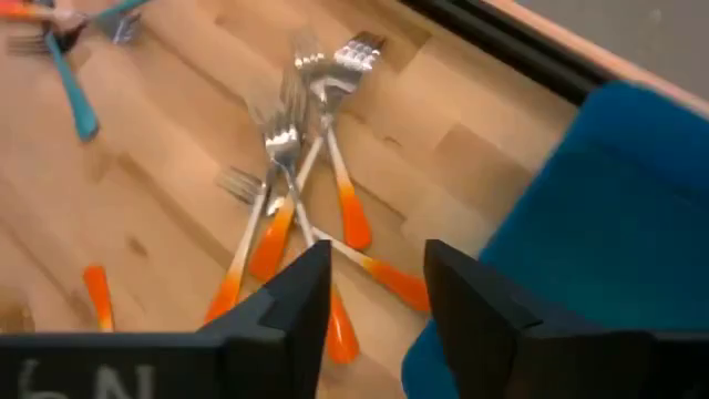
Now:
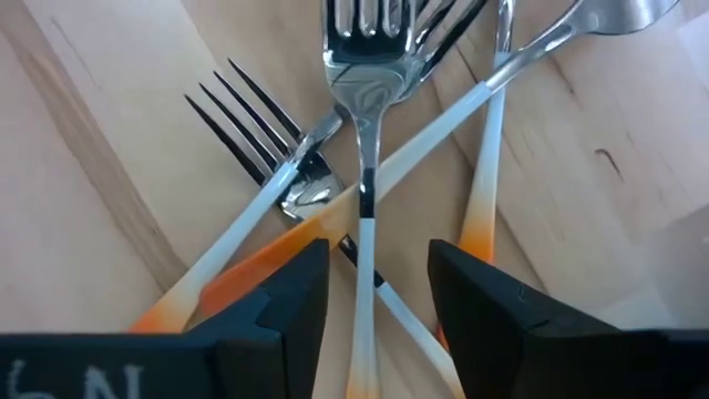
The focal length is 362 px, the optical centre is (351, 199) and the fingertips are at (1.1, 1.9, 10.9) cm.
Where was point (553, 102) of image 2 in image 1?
[356, 127]
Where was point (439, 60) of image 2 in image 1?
[302, 130]
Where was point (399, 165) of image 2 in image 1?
[300, 176]
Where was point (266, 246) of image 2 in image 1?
[265, 233]
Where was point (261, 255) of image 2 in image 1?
[266, 238]
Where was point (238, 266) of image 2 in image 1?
[257, 247]
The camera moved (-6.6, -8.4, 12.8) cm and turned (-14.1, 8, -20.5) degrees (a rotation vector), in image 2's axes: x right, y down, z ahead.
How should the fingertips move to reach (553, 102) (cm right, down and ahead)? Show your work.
Same point in image 1: (356, 127)
Lens distortion: small
Without the rotation = (356, 127) rotated by (14.1, -8, 20.5) degrees = (348, 27)
Shift in x = 348 - 553 = -205 px
Pixels from centre = 348 - 351 = -3 px
Depth = (focal length * move right - pixels from centre * move ahead) / shift = (362 * (-6.6) - (-3) * 12.8) / (-205) = (-2389.2 - (-38.4)) / (-205) = -2350.8 / (-205) = 11.5 cm
Right of the camera = (x - centre x) * depth / focal length = (553 - 351) * 11.5 / 362 = 6.4 cm
Down from the camera = (y - centre y) * depth / focal length = (102 - 199) * 11.5 / 362 = -3.1 cm
From the fingertips = (right, down, depth) - fingertips = (6.4, -3.1, 11.5) - (1.1, 1.9, 10.9) = (5.3, -5.0, 0.6) cm
Would closing now pinch that exact spot? no
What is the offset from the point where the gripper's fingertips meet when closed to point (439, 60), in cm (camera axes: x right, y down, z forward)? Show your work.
Same point in image 1: (302, 130)
Lens distortion: small
Without the rotation = (302, 130) rotated by (14.1, -8, 20.5) degrees = (291, 5)
Shift in x = 291 - 439 = -148 px
Pixels from centre = 291 - 351 = -60 px
Depth = (focal length * move right - pixels from centre * move ahead) / shift = (362 * (-6.6) - (-60) * 12.8) / (-148) = (-2389.2 - (-768)) / (-148) = -1621.2 / (-148) = 11.0 cm
Right of the camera = (x - centre x) * depth / focal length = (439 - 351) * 11.0 / 362 = 2.7 cm
Down from the camera = (y - centre y) * depth / focal length = (60 - 199) * 11.0 / 362 = -4.2 cm
From the fingertips = (right, down, depth) - fingertips = (2.7, -4.2, 11.0) - (1.1, 1.9, 10.9) = (1.6, -6.1, 0.1) cm
Would closing now pinch that exact spot? no
